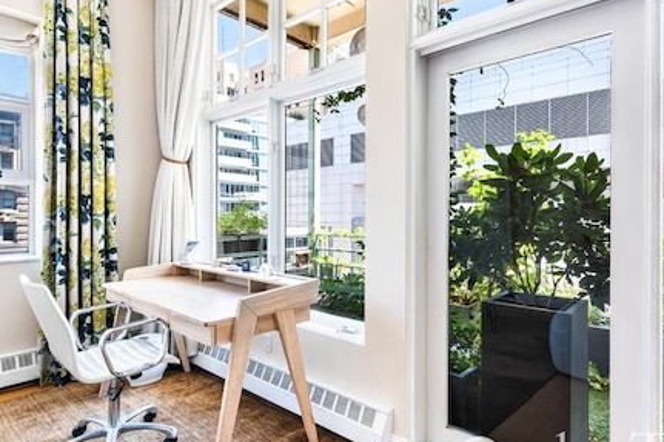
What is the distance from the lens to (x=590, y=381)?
5.06 feet

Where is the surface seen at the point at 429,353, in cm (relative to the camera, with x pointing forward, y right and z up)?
(201, 47, -64)

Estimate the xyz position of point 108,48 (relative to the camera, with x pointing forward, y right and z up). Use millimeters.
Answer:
(3137, -1668, 1295)

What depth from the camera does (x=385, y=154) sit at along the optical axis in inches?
78.7

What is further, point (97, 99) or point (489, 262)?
point (97, 99)

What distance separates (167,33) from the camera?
3.36 m

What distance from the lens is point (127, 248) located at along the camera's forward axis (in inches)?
133

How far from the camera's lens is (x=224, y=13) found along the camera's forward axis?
3295 mm

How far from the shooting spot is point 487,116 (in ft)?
6.02

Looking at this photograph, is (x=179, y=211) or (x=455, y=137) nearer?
(x=455, y=137)

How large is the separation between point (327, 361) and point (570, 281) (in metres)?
1.31

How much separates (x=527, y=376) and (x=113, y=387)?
6.35 ft

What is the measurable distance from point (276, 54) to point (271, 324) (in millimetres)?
1777

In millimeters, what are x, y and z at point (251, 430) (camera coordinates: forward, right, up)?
(2274, -430, -1132)

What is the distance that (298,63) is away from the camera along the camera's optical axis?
2671mm

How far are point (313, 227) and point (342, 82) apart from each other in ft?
2.91

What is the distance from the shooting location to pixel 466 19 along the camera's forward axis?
5.80 ft

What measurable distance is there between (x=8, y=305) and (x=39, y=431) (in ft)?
3.40

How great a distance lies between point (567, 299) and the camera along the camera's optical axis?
1.61 metres

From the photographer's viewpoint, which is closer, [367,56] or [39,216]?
[367,56]

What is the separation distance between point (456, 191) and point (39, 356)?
2975 mm
